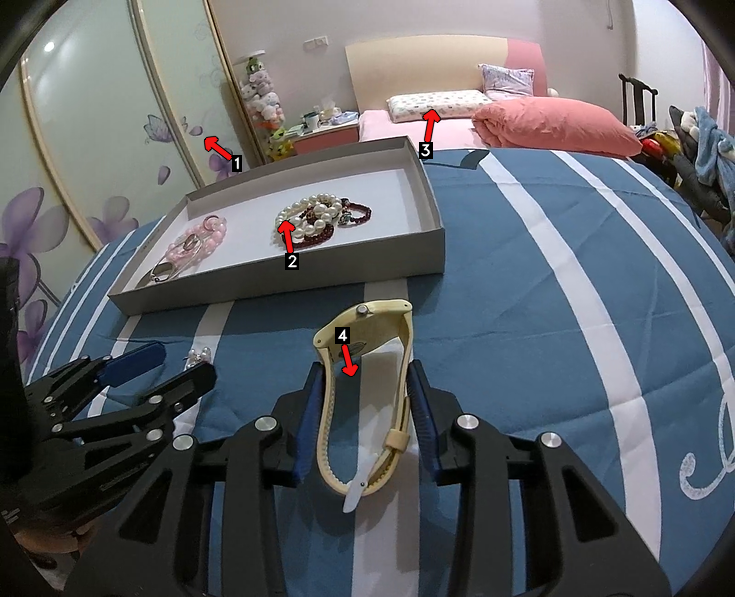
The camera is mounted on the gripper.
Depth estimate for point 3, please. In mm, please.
1366 mm
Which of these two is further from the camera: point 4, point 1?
Point 1
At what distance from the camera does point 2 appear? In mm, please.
243 mm
